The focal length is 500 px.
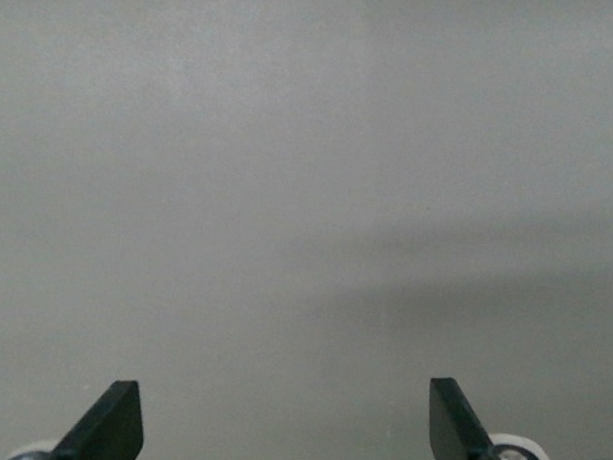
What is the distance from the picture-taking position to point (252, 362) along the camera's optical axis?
61.5cm

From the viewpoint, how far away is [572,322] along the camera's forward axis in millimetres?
594

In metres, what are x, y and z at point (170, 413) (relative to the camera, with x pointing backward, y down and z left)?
(-0.633, 0.233, 0.173)

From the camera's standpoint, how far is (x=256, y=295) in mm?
597

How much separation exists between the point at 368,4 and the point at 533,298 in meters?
0.39

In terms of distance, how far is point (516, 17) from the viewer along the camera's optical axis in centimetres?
52.2

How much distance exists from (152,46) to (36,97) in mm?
144

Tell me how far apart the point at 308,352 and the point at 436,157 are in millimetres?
278

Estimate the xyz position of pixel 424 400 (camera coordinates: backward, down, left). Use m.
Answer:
(-0.621, 0.215, -0.149)

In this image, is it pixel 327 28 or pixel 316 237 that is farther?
pixel 316 237

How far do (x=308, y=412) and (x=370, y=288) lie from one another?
18.1cm

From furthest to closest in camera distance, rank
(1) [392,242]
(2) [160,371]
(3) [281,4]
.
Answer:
1. (2) [160,371]
2. (1) [392,242]
3. (3) [281,4]

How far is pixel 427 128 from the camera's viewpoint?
54.9 cm

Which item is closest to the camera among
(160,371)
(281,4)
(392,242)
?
(281,4)

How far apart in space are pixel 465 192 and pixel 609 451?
0.40m

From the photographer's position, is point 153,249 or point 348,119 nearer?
point 348,119

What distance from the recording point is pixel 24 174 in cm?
57.2

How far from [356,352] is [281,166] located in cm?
24.4

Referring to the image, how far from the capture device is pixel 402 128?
0.55 m

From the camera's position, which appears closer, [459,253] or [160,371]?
[459,253]

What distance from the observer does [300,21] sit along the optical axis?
528 millimetres

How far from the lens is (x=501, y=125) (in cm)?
54.7

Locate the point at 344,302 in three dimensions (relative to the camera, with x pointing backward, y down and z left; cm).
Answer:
(-59.5, 8.6, -4.5)
